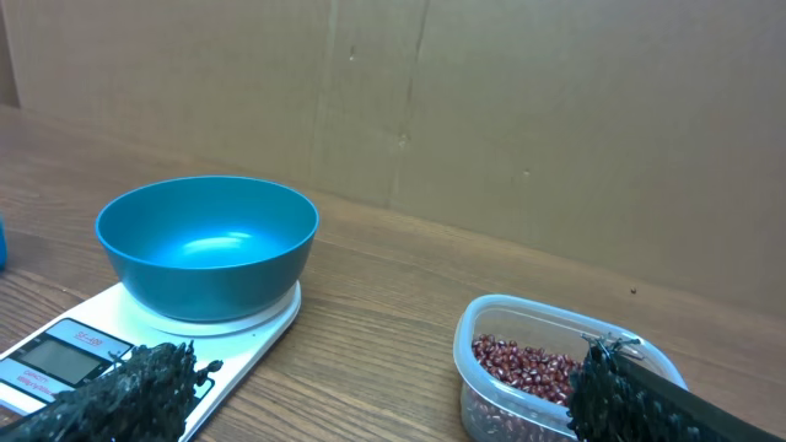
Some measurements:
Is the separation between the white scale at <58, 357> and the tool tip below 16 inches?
yes
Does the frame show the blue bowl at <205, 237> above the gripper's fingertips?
Yes.
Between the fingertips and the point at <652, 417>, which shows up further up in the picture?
In the picture, the fingertips appear further up.
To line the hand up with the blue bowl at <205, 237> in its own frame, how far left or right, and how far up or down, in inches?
Aligning the claw with the blue bowl at <205, 237> in the tool frame takes 7.3 inches left and 4.3 inches down.
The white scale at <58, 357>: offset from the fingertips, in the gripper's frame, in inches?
It's 9.2 inches left, 5.2 inches down and 5.4 inches forward in the gripper's frame.
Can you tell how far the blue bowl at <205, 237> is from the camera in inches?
15.6 inches.
